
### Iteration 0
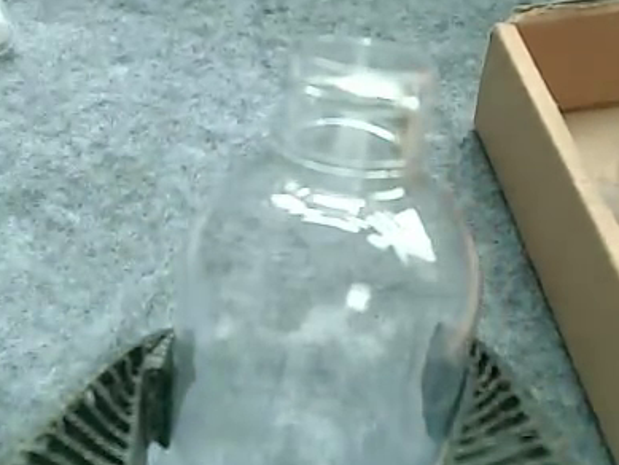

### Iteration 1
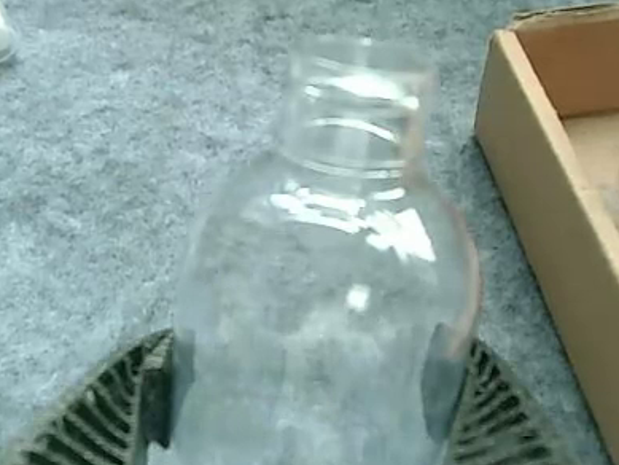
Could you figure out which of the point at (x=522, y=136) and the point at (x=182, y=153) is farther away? point at (x=182, y=153)
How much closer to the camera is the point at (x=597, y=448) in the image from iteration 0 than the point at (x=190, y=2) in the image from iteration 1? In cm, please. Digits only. 9.3
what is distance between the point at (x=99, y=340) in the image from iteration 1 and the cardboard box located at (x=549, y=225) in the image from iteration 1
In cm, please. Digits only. 12.2
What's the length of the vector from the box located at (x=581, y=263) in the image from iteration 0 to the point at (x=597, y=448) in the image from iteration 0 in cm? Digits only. 4.5
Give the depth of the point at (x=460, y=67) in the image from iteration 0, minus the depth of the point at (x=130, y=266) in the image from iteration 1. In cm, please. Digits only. 4.2
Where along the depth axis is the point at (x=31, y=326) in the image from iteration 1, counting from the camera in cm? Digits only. 19.5
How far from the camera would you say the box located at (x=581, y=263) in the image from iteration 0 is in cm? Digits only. 17.1
